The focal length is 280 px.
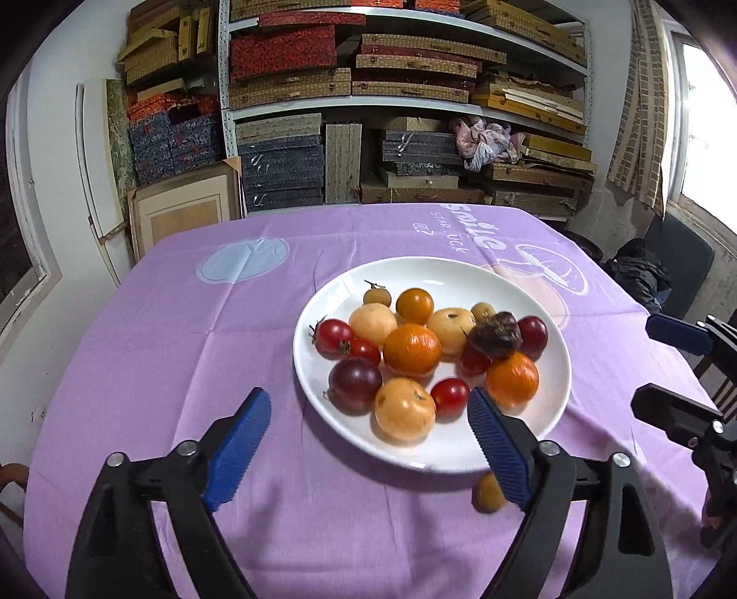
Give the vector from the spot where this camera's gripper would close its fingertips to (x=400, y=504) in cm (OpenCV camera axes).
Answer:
(2.2, 9.9, 3.5)

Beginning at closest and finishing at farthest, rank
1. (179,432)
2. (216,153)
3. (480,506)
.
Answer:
(480,506)
(179,432)
(216,153)

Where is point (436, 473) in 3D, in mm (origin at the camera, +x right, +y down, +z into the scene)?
(50, 119, 183)

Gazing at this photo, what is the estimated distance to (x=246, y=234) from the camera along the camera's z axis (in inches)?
20.27

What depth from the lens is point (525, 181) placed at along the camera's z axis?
3.718ft

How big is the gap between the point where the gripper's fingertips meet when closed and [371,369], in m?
0.073

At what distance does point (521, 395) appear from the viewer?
19.2 centimetres

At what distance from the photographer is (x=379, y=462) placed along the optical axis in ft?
0.631

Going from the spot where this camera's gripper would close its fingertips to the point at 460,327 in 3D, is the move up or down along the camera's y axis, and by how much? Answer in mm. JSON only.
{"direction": "up", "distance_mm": 23}

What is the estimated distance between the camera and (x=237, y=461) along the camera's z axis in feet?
0.248

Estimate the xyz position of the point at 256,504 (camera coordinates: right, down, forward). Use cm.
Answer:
(-8.2, 13.9, 16.0)

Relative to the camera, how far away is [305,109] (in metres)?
1.019

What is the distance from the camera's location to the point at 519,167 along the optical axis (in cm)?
109.6

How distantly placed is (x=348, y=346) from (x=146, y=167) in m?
1.617

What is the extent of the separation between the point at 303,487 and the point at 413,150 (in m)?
1.340

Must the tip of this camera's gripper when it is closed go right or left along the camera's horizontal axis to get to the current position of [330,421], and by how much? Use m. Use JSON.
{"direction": "left", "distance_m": 0.026}

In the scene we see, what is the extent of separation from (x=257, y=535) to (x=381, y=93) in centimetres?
137.8

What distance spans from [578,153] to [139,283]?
1.918 meters

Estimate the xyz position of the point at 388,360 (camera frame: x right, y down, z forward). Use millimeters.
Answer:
(15, 38, 226)

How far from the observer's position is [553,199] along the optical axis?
122.0 cm

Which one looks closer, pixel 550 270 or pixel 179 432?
pixel 179 432

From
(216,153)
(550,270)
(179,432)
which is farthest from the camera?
(216,153)

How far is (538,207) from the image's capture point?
124.7cm

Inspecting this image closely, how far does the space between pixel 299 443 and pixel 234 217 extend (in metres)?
1.211

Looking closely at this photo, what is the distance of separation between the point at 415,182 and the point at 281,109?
712 millimetres

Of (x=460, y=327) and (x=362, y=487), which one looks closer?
(x=362, y=487)

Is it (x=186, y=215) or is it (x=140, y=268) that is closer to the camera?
(x=140, y=268)
